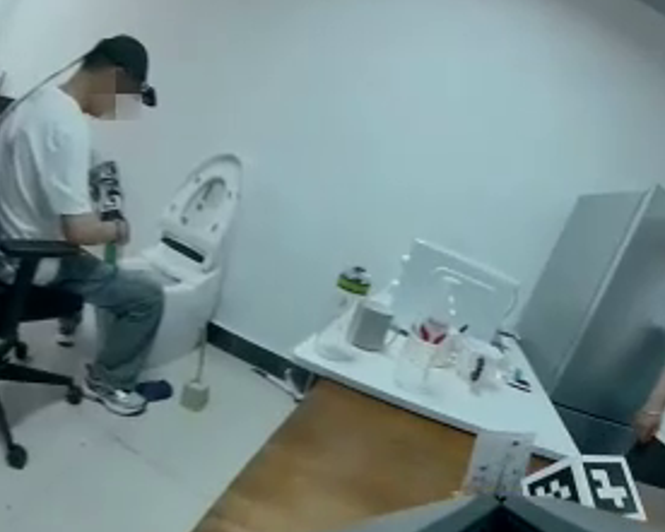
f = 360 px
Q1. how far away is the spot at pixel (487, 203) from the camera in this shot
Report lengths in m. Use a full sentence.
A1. The spot at pixel (487, 203) appears at a camera distance of 1.61 m.

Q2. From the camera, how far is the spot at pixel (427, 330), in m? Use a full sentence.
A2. From the lens, the spot at pixel (427, 330) is about 0.63 m away.

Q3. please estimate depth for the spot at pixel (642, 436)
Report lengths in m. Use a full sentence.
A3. The depth of the spot at pixel (642, 436) is 0.78 m.

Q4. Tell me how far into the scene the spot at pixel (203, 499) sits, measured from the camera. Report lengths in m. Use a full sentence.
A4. The estimated depth of the spot at pixel (203, 499) from the camera is 1.17 m.

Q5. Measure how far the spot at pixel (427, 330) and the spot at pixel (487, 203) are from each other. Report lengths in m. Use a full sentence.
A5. The estimated distance from the spot at pixel (487, 203) to the spot at pixel (427, 330) is 1.20 m.

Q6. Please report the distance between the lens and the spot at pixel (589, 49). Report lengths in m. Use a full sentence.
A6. The spot at pixel (589, 49) has a depth from the camera of 1.42 m.

